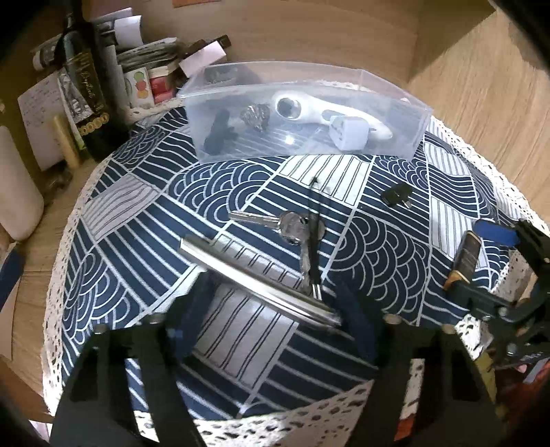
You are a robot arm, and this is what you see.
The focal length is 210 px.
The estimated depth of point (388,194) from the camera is 16.9cm.
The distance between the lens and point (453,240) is 14.0cm.
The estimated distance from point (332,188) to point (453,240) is 12.7cm.
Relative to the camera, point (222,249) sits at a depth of 13.2cm.
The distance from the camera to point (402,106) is 15.8cm.
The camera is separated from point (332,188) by 17.3cm.
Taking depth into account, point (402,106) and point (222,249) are 21.0cm apart.
